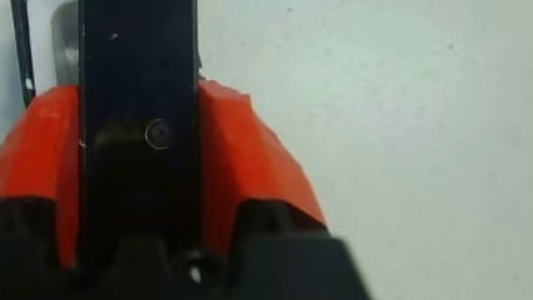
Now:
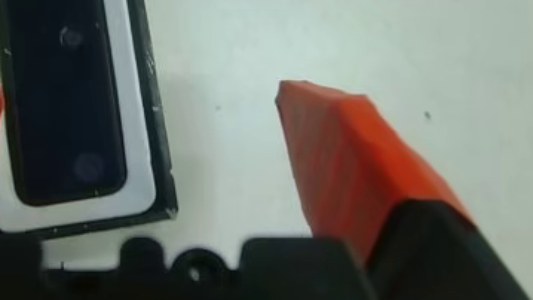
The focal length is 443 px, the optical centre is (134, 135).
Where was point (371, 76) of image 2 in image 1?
[481, 139]
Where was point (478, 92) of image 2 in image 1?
out of view
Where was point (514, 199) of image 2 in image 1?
out of view
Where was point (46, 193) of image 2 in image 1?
out of view
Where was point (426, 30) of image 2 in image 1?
out of view
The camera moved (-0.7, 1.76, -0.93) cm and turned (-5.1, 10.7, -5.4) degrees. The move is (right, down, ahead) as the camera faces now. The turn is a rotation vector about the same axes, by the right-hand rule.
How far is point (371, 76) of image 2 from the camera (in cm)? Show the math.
Match in image 1: (481, 139)
Lens distortion: small
With the camera's turn undone = (481, 139) rotated by (5.1, -10.7, 5.4) degrees = (364, 127)
Shift in y = 127 - 76 = 51 px
Pixels from centre = 127 - 135 = -8 px
Depth = (focal length * move down - pixels from centre * move ahead) / shift = (443 * 1.76 - (-8) * (-0.93)) / 51 = (779.68 - 7.44) / 51 = 772.24 / 51 = 15.1 cm
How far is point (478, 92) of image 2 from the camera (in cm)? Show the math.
Match in image 1: out of view, so can't triangulate
Estimated depth: about 15.6 cm
